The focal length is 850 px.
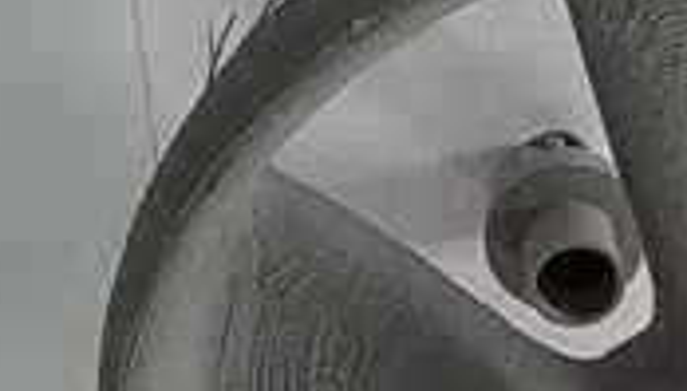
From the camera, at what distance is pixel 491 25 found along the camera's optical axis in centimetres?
40.1

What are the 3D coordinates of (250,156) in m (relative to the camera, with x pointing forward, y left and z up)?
(0.147, 0.015, 0.006)

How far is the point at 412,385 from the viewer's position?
204 mm

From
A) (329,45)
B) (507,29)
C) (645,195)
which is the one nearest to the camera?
(329,45)

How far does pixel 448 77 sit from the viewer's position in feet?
1.35

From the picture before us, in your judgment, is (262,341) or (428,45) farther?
(428,45)

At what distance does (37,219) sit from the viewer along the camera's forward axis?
470 millimetres

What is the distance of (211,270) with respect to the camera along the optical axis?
0.18 metres

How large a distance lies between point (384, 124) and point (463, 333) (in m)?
0.24

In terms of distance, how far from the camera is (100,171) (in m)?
0.46

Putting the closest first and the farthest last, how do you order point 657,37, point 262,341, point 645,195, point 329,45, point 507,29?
1. point 329,45
2. point 657,37
3. point 645,195
4. point 262,341
5. point 507,29

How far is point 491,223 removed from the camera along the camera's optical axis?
36.4cm

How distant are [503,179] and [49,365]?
28.6cm

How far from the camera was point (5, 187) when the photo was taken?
46.5 cm

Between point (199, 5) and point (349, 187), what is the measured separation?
11.0 cm

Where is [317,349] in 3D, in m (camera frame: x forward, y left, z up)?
(0.204, 0.006, -0.037)

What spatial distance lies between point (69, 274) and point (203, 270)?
0.33 metres

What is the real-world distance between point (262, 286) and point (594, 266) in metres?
0.19

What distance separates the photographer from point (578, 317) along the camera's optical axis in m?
0.32

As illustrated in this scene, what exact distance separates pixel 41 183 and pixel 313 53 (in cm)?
35.5

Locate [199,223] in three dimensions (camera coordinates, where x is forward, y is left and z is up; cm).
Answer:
(15.4, 2.5, -0.5)

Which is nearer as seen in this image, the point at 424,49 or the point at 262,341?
the point at 262,341

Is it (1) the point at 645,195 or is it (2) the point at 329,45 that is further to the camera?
(1) the point at 645,195
